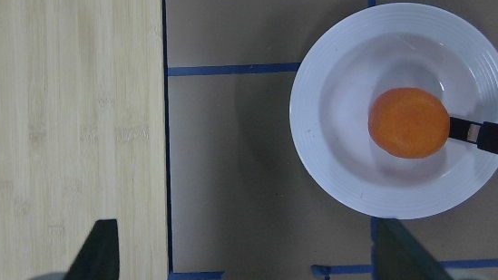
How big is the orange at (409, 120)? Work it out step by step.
Actual size: about 7.1 cm
Edge pixels: (409, 88), (409, 158)
Size in pixels = 158 - 88 = 70 px
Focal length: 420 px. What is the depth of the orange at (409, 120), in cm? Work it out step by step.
Distance = focal length * actual size / size in pixels = 420 * 7.1 / 70 = 42.6 cm
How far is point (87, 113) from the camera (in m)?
0.474
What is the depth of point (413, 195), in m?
0.464
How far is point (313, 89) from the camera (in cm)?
45.8
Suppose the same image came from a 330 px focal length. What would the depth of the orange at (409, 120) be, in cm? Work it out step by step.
Distance = focal length * actual size / size in pixels = 330 * 7.1 / 70 = 33.5 cm
